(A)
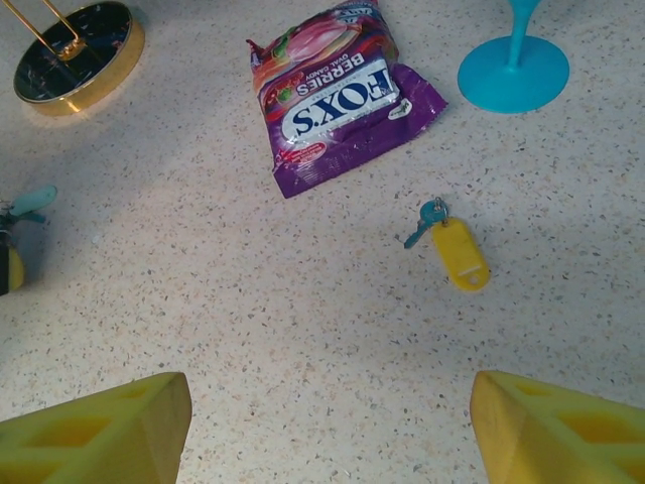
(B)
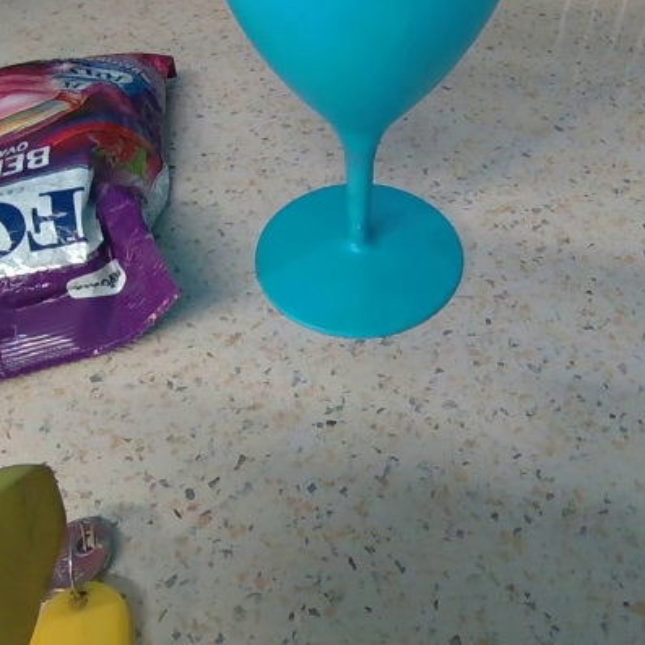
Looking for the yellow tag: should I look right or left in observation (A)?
Right
